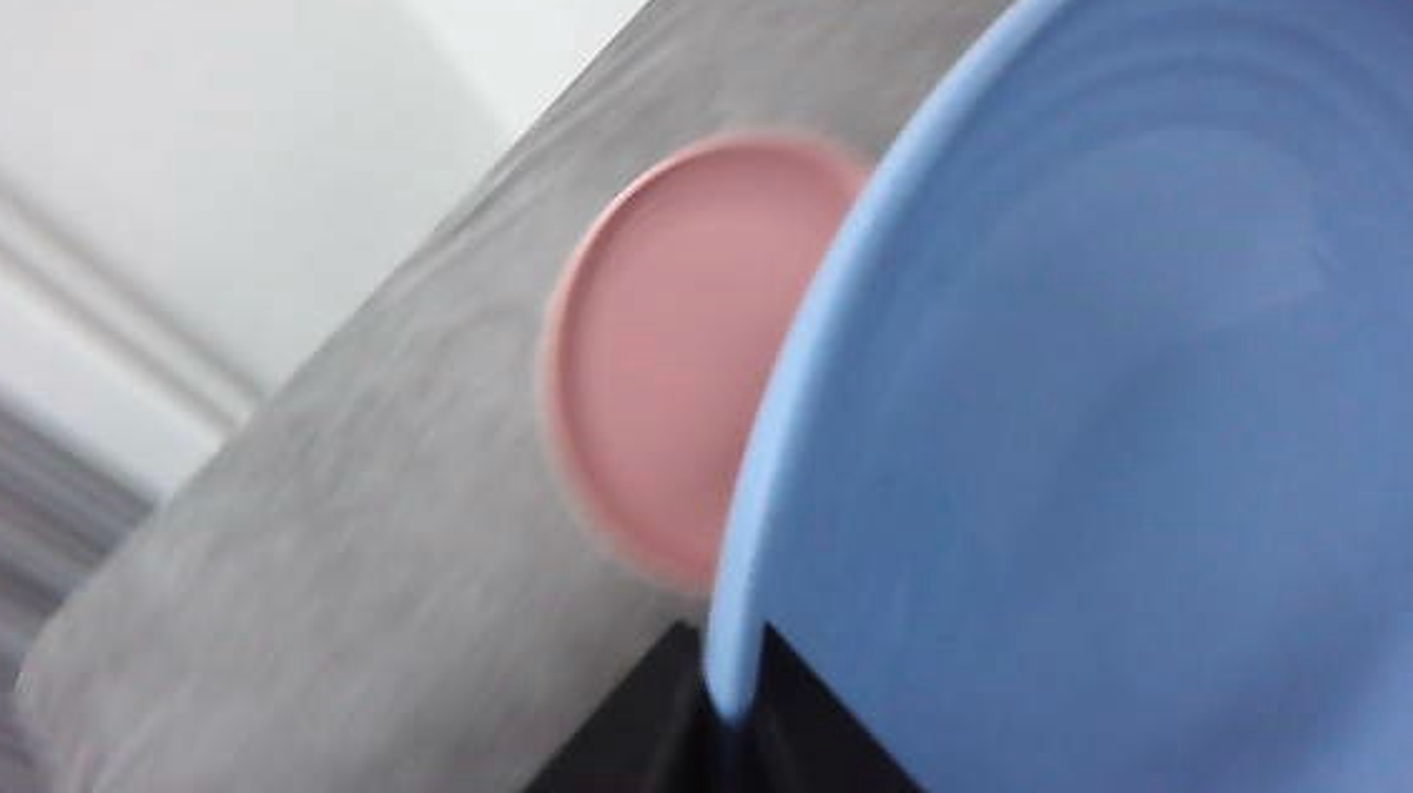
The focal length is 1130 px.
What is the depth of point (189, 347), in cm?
147.9
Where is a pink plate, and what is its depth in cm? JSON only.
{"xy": [681, 289], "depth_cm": 47.7}
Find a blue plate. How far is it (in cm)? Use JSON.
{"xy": [1115, 503], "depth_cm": 15.4}
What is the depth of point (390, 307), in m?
0.86
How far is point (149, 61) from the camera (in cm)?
132.9
